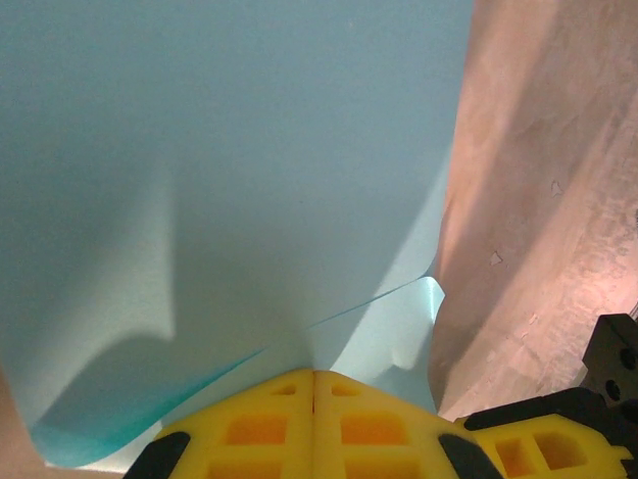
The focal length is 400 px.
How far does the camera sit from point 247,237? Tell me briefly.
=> 2.8 inches or so.
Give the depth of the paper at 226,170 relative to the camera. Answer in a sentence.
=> It's 2.5 inches away.
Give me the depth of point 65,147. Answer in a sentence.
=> That's 1.9 inches.
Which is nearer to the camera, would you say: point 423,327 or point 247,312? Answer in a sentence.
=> Point 247,312 is closer.
